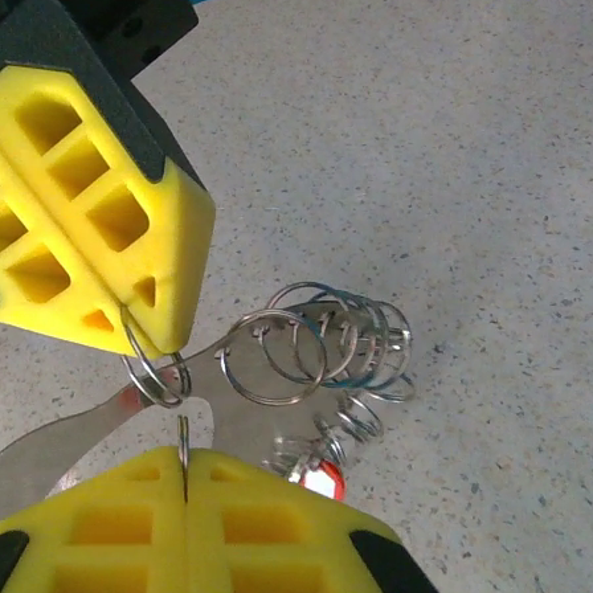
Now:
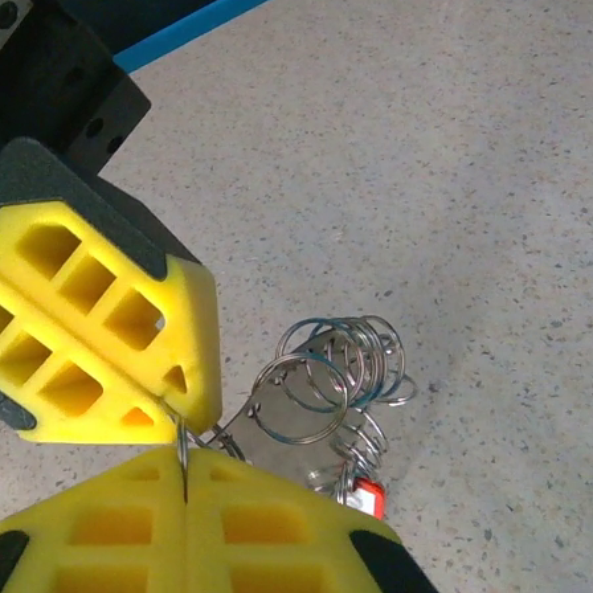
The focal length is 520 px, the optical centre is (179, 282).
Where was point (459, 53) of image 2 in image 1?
[504, 34]
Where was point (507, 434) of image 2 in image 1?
[505, 399]
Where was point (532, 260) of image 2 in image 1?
[551, 240]
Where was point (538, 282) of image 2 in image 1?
[553, 262]
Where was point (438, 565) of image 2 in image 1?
[423, 511]
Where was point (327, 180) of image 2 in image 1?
[356, 142]
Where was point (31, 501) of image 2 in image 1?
[25, 413]
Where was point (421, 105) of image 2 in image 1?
[459, 80]
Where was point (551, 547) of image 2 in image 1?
[533, 504]
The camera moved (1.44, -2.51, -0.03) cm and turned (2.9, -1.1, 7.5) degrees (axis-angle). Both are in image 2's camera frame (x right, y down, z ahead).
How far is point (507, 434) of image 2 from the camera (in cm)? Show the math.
Match in image 1: (505, 399)
Lens distortion: small
Without the rotation = (505, 399) rotated by (-2.9, 1.1, -7.5) degrees = (537, 383)
Shift in y = 383 − 434 = -51 px
Pixels from centre = 383 − 282 = 101 px
Depth = (focal length × move down − pixels from centre × move ahead) ÷ shift = (520 × (-2.51) − 101 × (-0.03)) ÷ (-51) = (-1305.2 − (-3.03)) ÷ (-51) = -1302.17 ÷ (-51) = 25.5 cm
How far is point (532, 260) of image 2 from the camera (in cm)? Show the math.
Match in image 1: (551, 240)
Lens distortion: small
Without the rotation = (551, 240) rotated by (-2.9, 1.1, -7.5) degrees = (557, 217)
Shift in y = 217 − 260 = -43 px
Pixels from centre = 217 − 282 = -65 px
Depth = (focal length × move down − pixels from centre × move ahead) ÷ shift = (520 × (-2.51) − (-65) × (-0.03)) ÷ (-43) = (-1305.2 − 1.95) ÷ (-43) = -1307.15 ÷ (-43) = 30.4 cm
